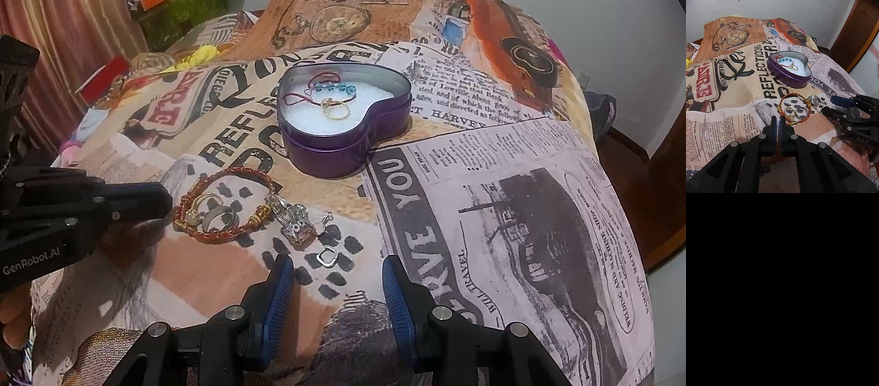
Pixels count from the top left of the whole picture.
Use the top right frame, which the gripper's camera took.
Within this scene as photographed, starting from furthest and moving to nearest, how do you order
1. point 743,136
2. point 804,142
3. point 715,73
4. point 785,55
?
point 785,55, point 715,73, point 743,136, point 804,142

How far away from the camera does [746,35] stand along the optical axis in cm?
38.6

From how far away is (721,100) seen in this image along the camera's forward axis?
0.150m

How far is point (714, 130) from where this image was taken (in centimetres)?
10.4

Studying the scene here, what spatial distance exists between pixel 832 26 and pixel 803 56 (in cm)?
203.0

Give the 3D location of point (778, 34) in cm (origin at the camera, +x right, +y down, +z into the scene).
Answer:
(-2.5, -40.4, 49.2)

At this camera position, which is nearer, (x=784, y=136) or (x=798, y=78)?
(x=784, y=136)

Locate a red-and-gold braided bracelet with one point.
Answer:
(794, 109)

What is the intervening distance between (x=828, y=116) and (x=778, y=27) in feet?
2.334

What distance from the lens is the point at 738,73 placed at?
17.7cm

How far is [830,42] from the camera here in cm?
172.2

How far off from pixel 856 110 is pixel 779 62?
0.231 m

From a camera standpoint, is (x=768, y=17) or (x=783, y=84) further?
(x=768, y=17)

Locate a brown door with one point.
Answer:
(858, 34)

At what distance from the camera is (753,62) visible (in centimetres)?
20.4

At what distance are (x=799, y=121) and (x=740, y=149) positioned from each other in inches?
3.86

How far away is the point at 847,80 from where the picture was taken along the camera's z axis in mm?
262

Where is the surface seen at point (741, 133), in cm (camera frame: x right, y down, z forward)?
(-5.4, 5.0, 10.6)

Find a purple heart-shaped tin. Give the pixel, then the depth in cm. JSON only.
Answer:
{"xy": [791, 81], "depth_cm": 18.1}

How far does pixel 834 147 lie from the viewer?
0.340 ft
